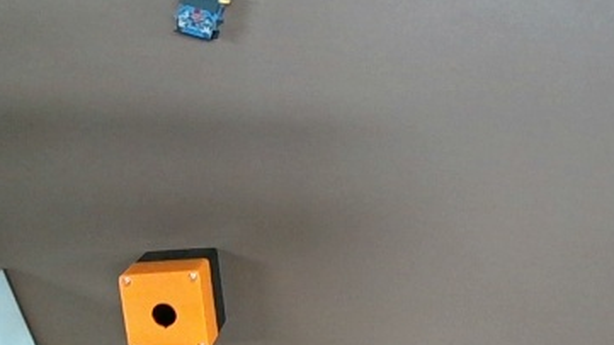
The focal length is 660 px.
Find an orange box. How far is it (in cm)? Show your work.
Pixel: (172, 293)
Opposite edges: (124, 306), (222, 300)
Span in the image = √((222 - 124)² + (306 - 300)²) = 98 px
Actual span ≈ 8.7 cm
Depth = focal length × actual span / span in the image = 660 × 8.7 / 98 = 58.6 cm
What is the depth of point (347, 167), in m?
0.618
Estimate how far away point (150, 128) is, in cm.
61.5
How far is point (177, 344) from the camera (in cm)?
58.3
